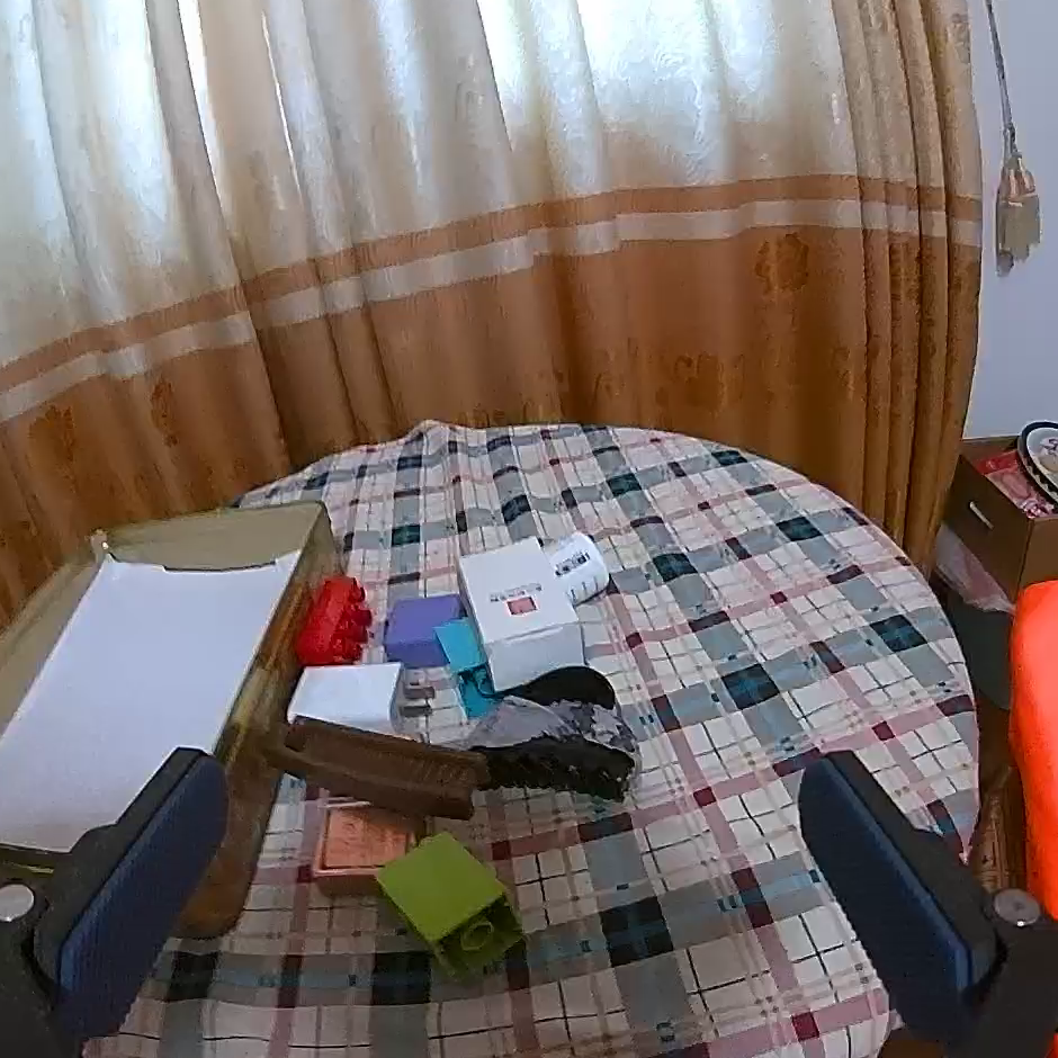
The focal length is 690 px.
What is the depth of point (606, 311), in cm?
73.2
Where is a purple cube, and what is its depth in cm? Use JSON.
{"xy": [413, 625], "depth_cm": 36.2}
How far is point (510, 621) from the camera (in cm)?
28.7
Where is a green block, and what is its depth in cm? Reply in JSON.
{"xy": [457, 904], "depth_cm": 20.2}
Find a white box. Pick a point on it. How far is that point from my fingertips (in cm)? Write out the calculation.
Where the fingertips would meet: at (517, 745), depth ≈ 12.9 cm
White box: at (519, 610), depth ≈ 29.1 cm
Forward = object depth − fingertip depth = 29.1 − 12.9 = 16.2 cm
Right of the fingertips ≈ 0.2 cm
Down from the fingertips ≈ -1.3 cm
Straight-line distance = √(forward² + right² + down²) = √(16.2² + 0.2² + (-1.3)²) = 16.3 cm
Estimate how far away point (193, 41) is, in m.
0.548
